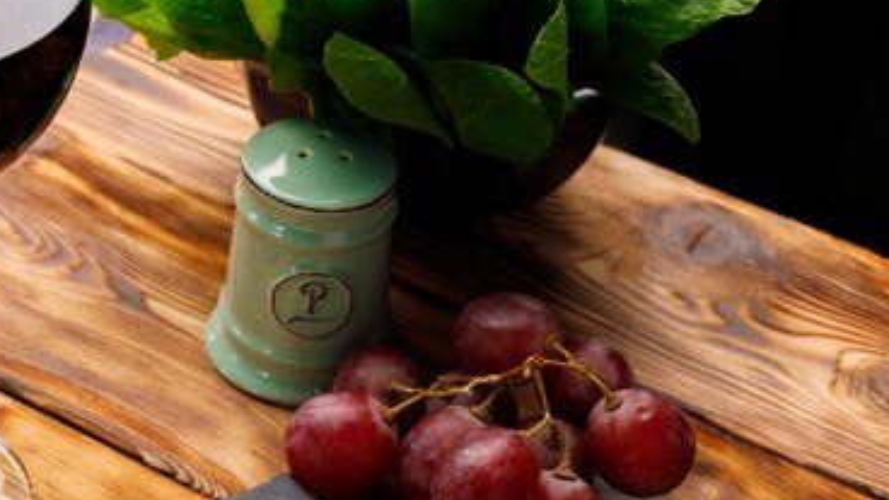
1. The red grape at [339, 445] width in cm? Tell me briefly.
Around 2.6 centimetres across.
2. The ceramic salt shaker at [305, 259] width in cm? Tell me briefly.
Around 4.2 centimetres across.
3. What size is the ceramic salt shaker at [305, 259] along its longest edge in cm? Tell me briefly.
It measures roughly 7.3 centimetres.
